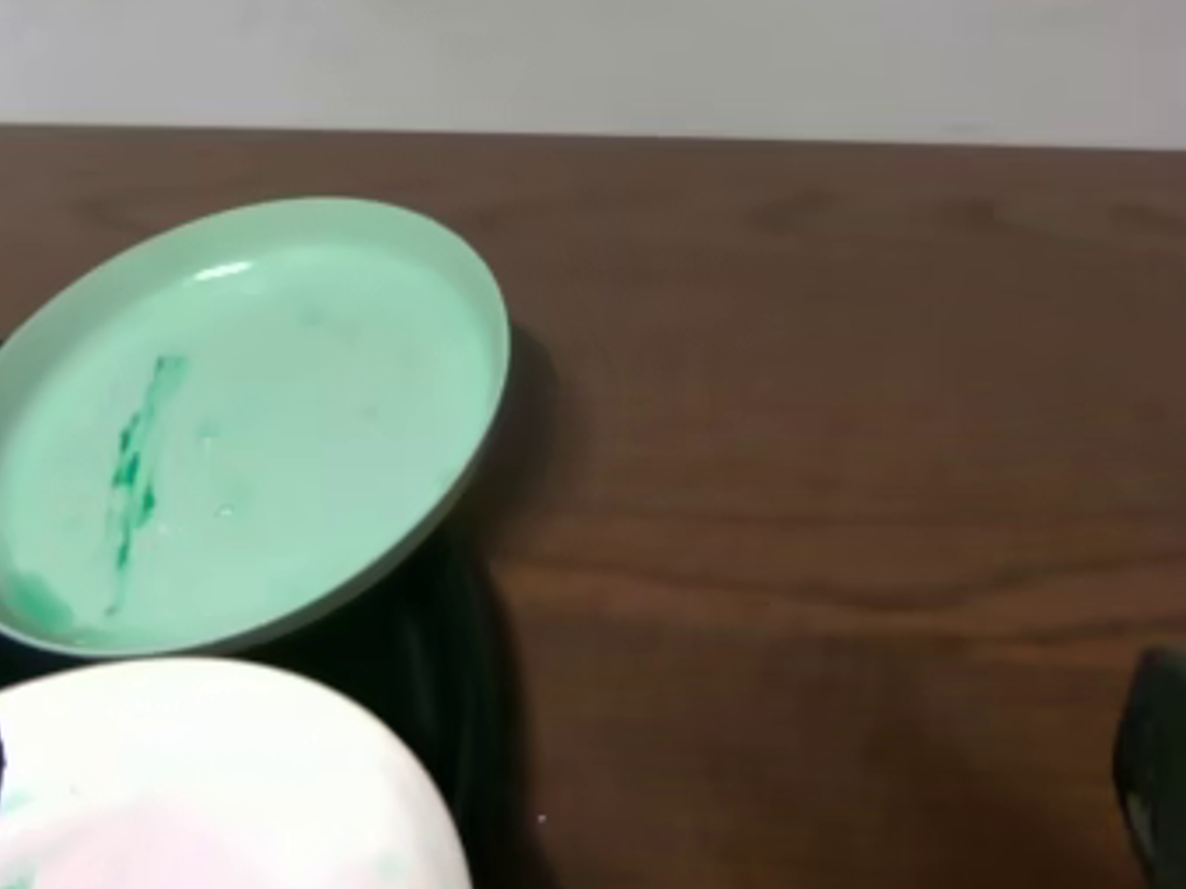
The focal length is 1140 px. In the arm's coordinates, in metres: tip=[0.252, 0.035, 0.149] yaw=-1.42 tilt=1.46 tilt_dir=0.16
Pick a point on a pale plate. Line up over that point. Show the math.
Pale plate: pixel (222, 827)
Going straight down, the gripper lands: below the picture
Offset right in the picture ≈ -0.081 m
Offset up in the picture ≈ 0.097 m
Picture right, in the arm's axes = (cos(yaw), sin(yaw)) = (cos(-1.42), sin(-1.42)) = (0.150, -0.989)
Picture up, in the arm's axes = (-sin(yaw), cos(yaw)) = (0.989, 0.150)
Move = offset right × picture right + offset up × picture up = -0.081 × (0.150, -0.989) + 0.097 × (0.989, 0.150) = (0.084, 0.095) m
New position = tip + move = (0.252, 0.035) + (0.084, 0.095) = (0.336, 0.130) m
Distance to move = √(0.084² + 0.095²) = 0.127 m
Lined up to begin with (within 0.02 m)? 0.127 ≥ 0.02, so no
